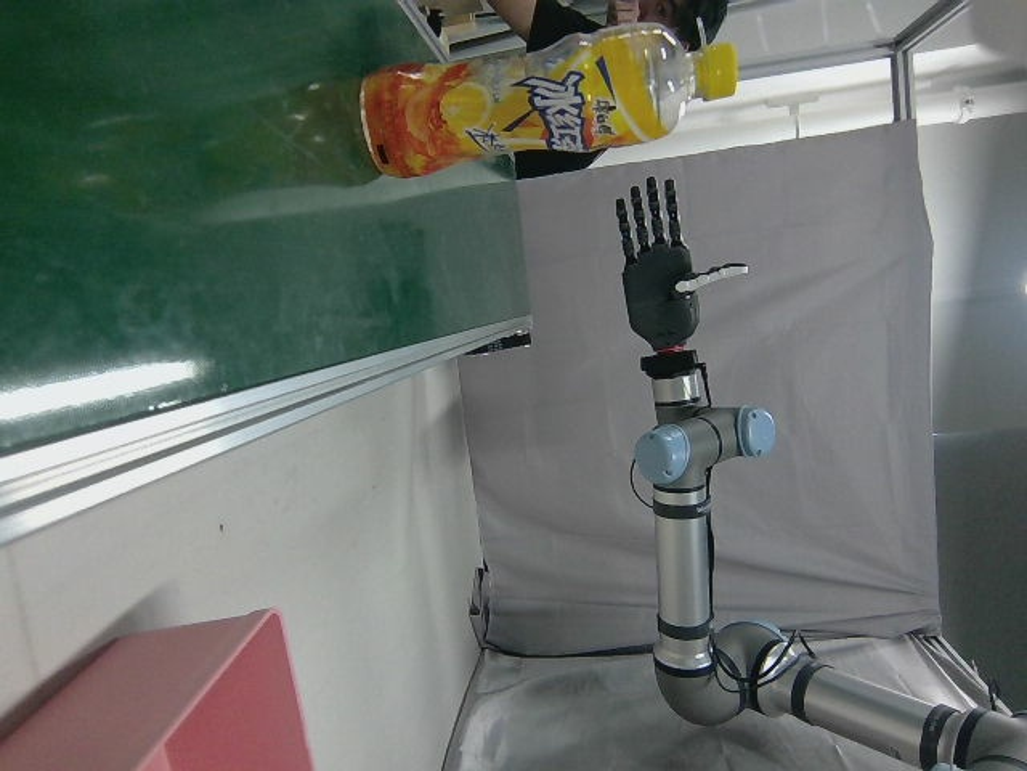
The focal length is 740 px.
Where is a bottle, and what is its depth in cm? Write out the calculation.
Position in the image: (612, 87)
Opposite edges: (542, 49), (559, 149)
Span in pixels = √((559 - 542)² + (149 - 49)²) = 101 px
Actual span ≈ 5.6 cm
Depth = focal length · actual span / span in pixels = 740 · 5.6 / 101 = 41.0 cm
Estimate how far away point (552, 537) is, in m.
1.576
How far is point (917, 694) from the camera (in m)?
1.300
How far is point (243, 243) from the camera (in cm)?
27.4
